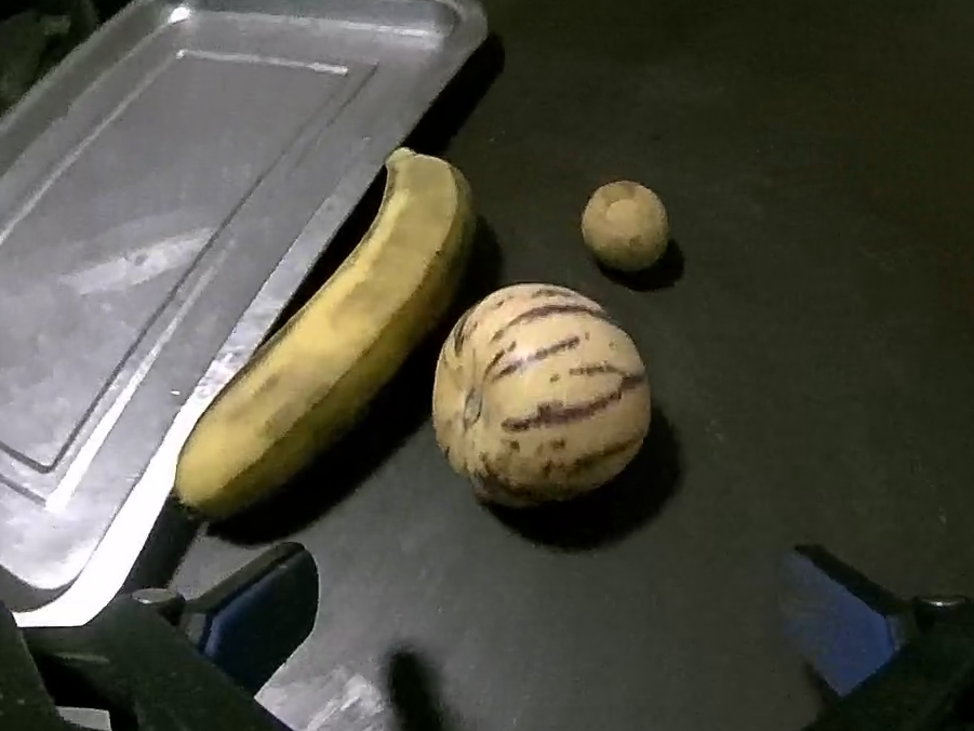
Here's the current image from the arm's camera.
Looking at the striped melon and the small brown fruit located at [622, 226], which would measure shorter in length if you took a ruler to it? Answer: small brown fruit
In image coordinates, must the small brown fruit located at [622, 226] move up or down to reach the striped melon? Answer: down
